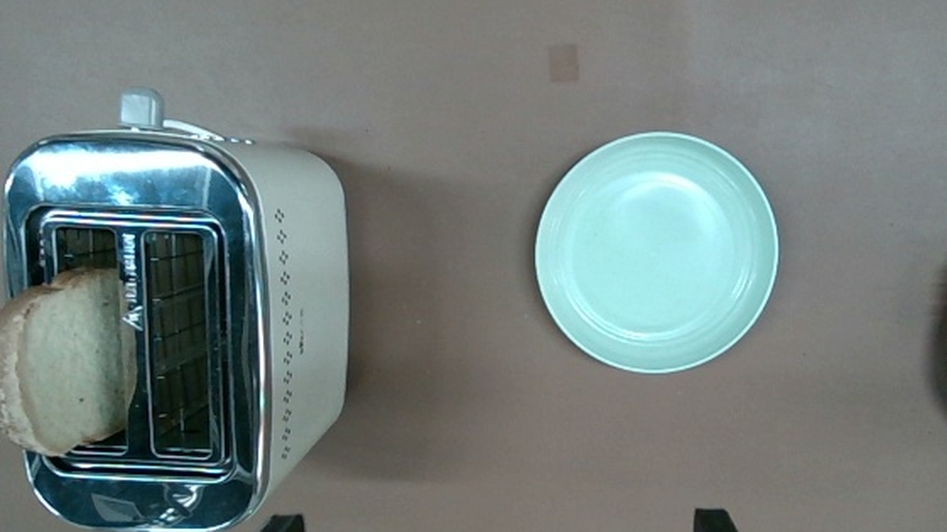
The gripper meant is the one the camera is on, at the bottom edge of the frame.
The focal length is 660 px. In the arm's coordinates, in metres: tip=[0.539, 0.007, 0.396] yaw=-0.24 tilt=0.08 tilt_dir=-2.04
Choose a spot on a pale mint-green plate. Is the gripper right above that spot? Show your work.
Pale mint-green plate: at (659, 250)
Spot straight below the gripper: (542, 277)
Gap right in the picture ≈ 0.098 m
Gap up in the picture ≈ 0.019 m
Picture right, in the arm's axes = (cos(yaw), sin(yaw)) = (cos(-0.24), sin(-0.24)) = (0.971, -0.238)
Picture up, in the arm's axes = (-sin(yaw), cos(yaw)) = (0.238, 0.971)
Move = gap right × picture right + gap up × picture up = 0.098 × (0.971, -0.238) + 0.019 × (0.238, 0.971) = (0.100, -0.005) m
Goal = tip + move = (0.539, 0.007) + (0.100, -0.005) = (0.639, 0.002) m
Distance to move = √(0.100² + (-0.005)²) = 0.100 m
Lined up (within 0.02 m)? 0.100 ≥ 0.02, so no
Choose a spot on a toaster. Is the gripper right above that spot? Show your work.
Toaster: at (220, 230)
Spot straight below the gripper: (542, 277)
Gap right in the picture ≈ -0.182 m
Gap up in the picture ≈ 0.056 m
Picture right, in the arm's axes = (cos(yaw), sin(yaw)) = (cos(-0.24), sin(-0.24)) = (0.971, -0.238)
Picture up, in the arm's axes = (-sin(yaw), cos(yaw)) = (0.238, 0.971)
Move = gap right × picture right + gap up × picture up = -0.182 × (0.971, -0.238) + 0.056 × (0.238, 0.971) = (-0.163, 0.098) m
Goal = tip + move = (0.539, 0.007) + (-0.163, 0.098) = (0.376, 0.105) m
Distance to move = √((-0.163)² + 0.098²) = 0.190 m
Lined up (within 0.02 m)? 0.190 ≥ 0.02, so no
